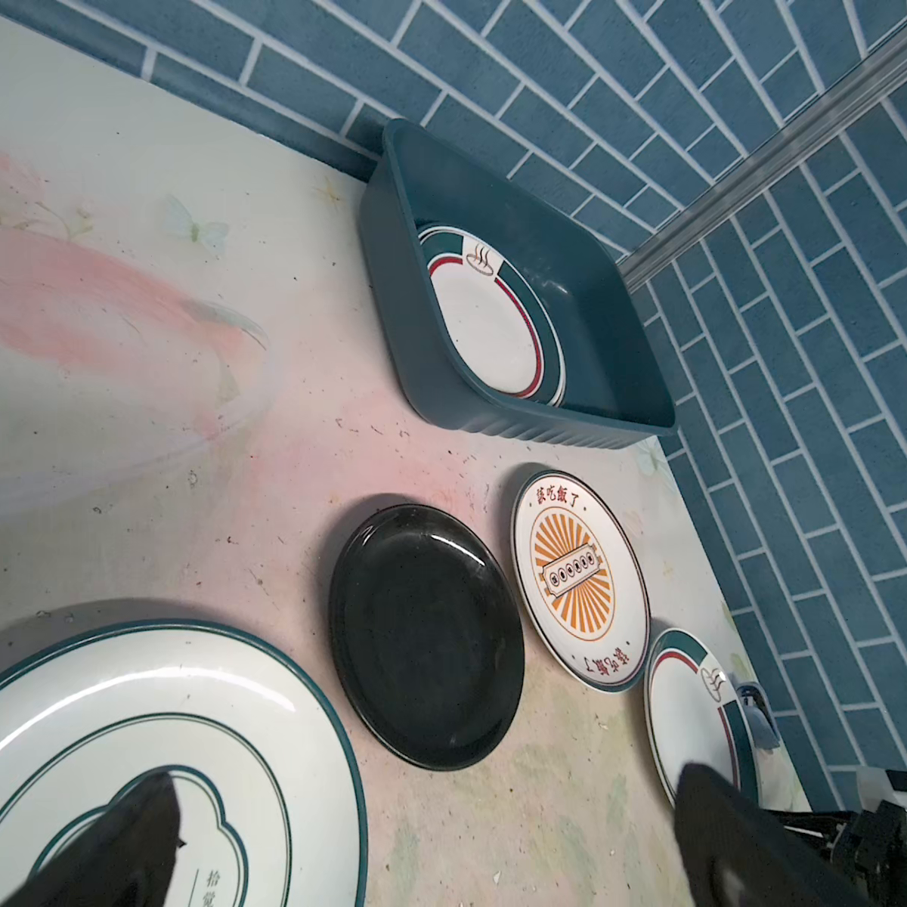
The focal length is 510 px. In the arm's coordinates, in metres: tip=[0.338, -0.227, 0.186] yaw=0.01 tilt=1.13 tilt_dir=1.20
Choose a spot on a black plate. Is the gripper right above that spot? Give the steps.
Black plate: pixel (426, 640)
Spot straight below the gripper: (160, 808)
Offset right in the image ≈ 0.133 m
Offset up in the image ≈ 0.086 m
Image right, in the arm's axes = (cos(yaw), sin(yaw)) = (cos(0.01), sin(0.01)) = (1.000, 0.010)
Image up, in the arm's axes = (-sin(yaw), cos(yaw)) = (-0.010, 1.000)
Move = offset right * image right + offset up * image up = 0.133 * (1.000, 0.010) + 0.086 * (-0.010, 1.000) = (0.132, 0.087) m
New position = tip + move = (0.338, -0.227) + (0.132, 0.087) = (0.470, -0.140) m
Distance to move = sqrt(0.132^2 + 0.087^2) = 0.158 m
Lined up (within 0.02 m)? 0.158 >= 0.02, so no
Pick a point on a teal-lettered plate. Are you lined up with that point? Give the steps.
Teal-lettered plate: pixel (180, 697)
Spot straight below the gripper: (160, 808)
Offset right in the image ≈ -0.004 m
Offset up in the image ≈ 0.040 m
Image right, in the arm's axes = (cos(yaw), sin(yaw)) = (cos(0.01), sin(0.01)) = (1.000, 0.010)
Image up, in the arm's axes = (-sin(yaw), cos(yaw)) = (-0.010, 1.000)
Move = offset right * image right + offset up * image up = -0.004 * (1.000, 0.010) + 0.040 * (-0.010, 1.000) = (-0.004, 0.040) m
New position = tip + move = (0.338, -0.227) + (-0.004, 0.040) = (0.334, -0.187) m
Distance to move = sqrt((-0.004)^2 + 0.040^2) = 0.040 m
Lined up (within 0.02 m)? 0.040 >= 0.02, so no
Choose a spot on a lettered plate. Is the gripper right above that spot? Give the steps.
Lettered plate: pixel (577, 571)
Spot straight below the gripper: (160, 808)
Offset right in the image ≈ 0.305 m
Offset up in the image ≈ 0.170 m
Image right, in the arm's axes = (cos(yaw), sin(yaw)) = (cos(0.01), sin(0.01)) = (1.000, 0.010)
Image up, in the arm's axes = (-sin(yaw), cos(yaw)) = (-0.010, 1.000)
Move = offset right * image right + offset up * image up = 0.305 * (1.000, 0.010) + 0.170 * (-0.010, 1.000) = (0.303, 0.173) m
New position = tip + move = (0.338, -0.227) + (0.303, 0.173) = (0.641, -0.054) m
Distance to move = sqrt(0.303^2 + 0.173^2) = 0.349 m
Lined up (within 0.02 m)? 0.349 >= 0.02, so no
